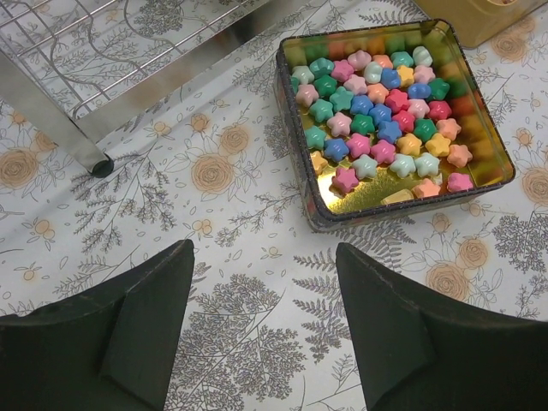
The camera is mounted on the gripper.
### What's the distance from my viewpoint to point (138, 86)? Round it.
10 in

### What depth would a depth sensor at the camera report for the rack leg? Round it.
9 in

